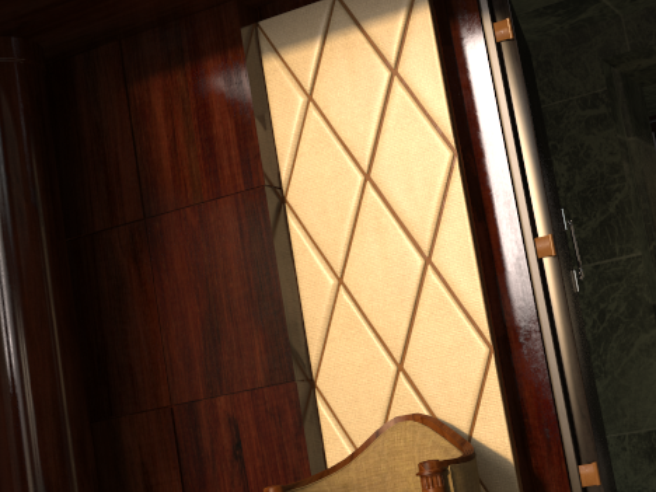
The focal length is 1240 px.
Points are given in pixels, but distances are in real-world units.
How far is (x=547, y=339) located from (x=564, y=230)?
75 cm

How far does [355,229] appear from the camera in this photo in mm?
3806

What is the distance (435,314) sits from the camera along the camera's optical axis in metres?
3.65

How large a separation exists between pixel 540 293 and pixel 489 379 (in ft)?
1.01

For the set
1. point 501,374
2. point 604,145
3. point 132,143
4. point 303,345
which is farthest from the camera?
point 604,145

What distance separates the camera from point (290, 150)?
12.9 feet

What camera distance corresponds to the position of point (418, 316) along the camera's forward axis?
3.67 meters

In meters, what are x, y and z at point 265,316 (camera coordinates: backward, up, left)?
(-3.81, -0.21, 0.19)

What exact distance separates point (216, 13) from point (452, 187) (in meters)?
0.97

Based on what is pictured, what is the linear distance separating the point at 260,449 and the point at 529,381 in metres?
0.84

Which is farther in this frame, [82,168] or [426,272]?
[82,168]

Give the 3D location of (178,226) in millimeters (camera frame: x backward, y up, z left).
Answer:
(-3987, 63, 473)

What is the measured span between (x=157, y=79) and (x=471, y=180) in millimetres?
1102

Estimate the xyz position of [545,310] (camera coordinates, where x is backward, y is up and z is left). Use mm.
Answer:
(-3648, -190, -644)

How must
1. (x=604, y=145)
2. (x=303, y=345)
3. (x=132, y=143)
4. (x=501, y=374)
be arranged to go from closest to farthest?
1. (x=501, y=374)
2. (x=303, y=345)
3. (x=132, y=143)
4. (x=604, y=145)

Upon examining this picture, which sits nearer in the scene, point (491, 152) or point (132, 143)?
point (491, 152)

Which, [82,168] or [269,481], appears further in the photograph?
[82,168]

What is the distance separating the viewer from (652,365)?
4918 mm

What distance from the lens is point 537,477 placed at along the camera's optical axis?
3608 mm

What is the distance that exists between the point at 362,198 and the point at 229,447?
0.87 metres

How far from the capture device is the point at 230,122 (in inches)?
154

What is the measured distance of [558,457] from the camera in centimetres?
358

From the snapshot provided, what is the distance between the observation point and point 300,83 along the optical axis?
12.9 ft
